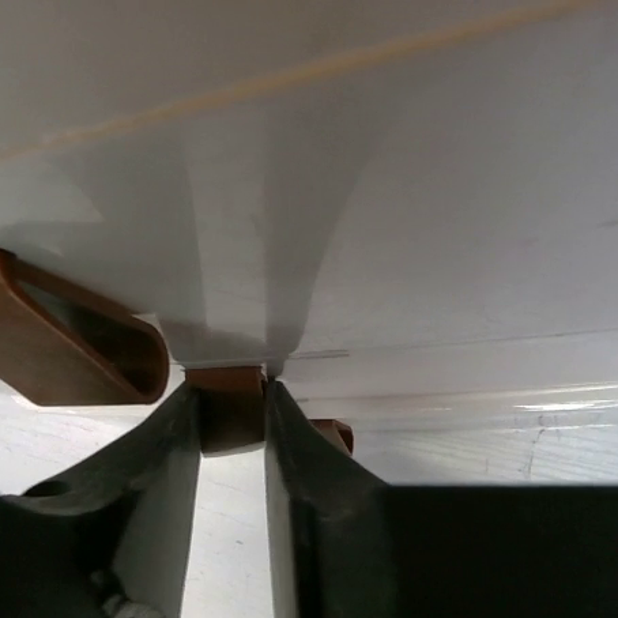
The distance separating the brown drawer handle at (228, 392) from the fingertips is 0.2 centimeters.
